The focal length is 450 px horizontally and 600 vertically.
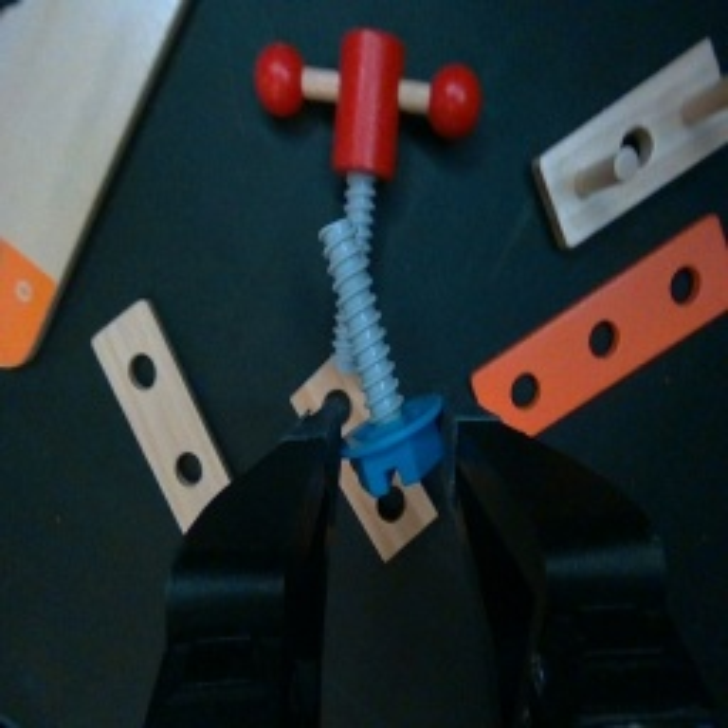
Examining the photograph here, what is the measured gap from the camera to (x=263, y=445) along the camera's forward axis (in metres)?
0.174

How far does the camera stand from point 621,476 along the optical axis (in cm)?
17.1

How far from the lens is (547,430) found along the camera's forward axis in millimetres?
169

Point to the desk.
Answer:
(200, 243)

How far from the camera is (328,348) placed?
169mm

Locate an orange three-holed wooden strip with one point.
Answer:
(604,322)

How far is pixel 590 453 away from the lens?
0.170 meters

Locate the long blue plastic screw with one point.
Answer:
[365,319]

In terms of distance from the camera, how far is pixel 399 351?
0.550 feet
